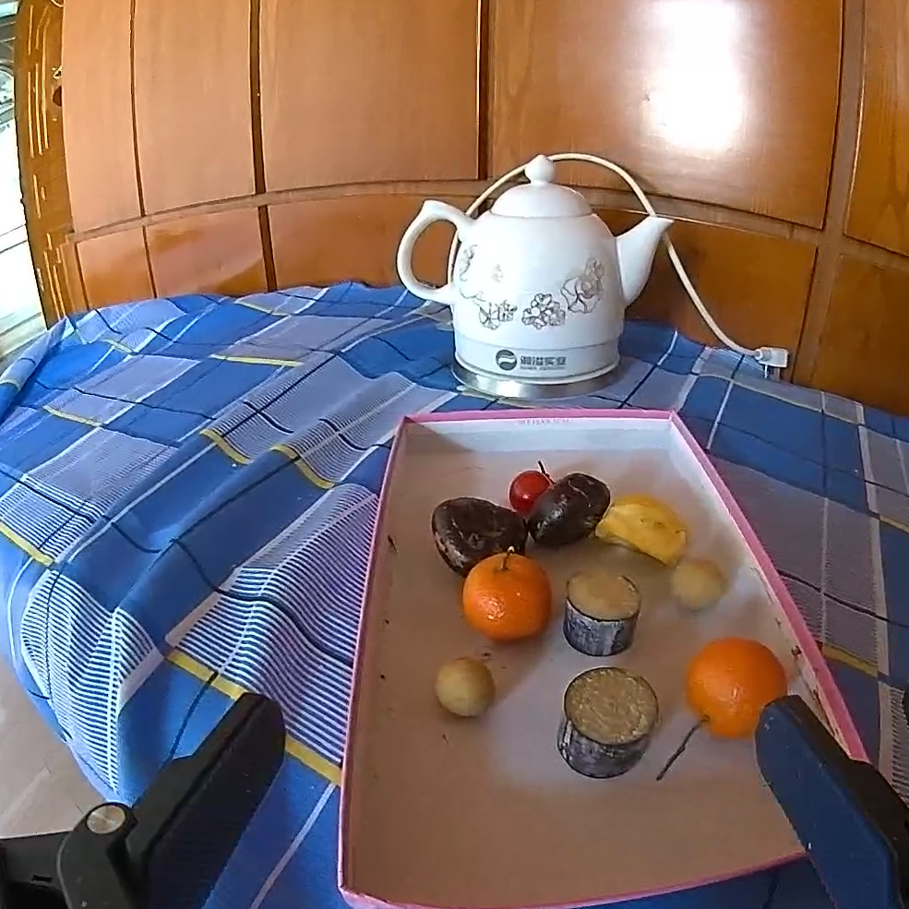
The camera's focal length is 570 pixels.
If this photo were turned upside down, would the whole orange at pixel (735, 676) show up to the left or right of the small tan fruit at pixel (464, 680)?
left
Which of the whole orange at pixel (735, 676) or the small tan fruit at pixel (464, 680) would come nearer the other if slid rightward in the camera's view?
the small tan fruit
